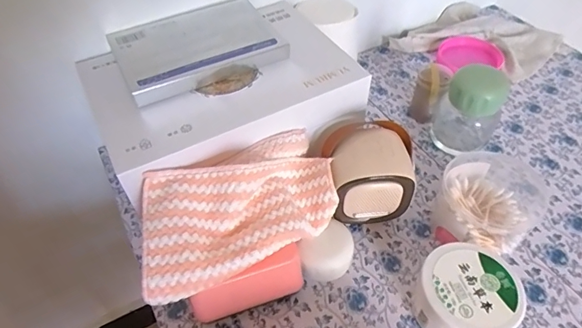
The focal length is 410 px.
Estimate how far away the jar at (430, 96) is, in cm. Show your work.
Edges: (439, 64), (418, 122)
Actual span ≈ 8.9 cm
Span in pixels = √((439 - 418)² + (122 - 64)²) = 62 px
Depth = focal length · actual span / span in pixels = 410 · 8.9 / 62 = 58.9 cm
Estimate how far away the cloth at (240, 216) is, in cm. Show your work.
Edges: (142, 245), (335, 188)
Actual span ≈ 19.8 cm
Span in pixels = √((335 - 142)² + (245 - 188)²) = 201 px
Depth = focal length · actual span / span in pixels = 410 · 19.8 / 201 = 40.4 cm
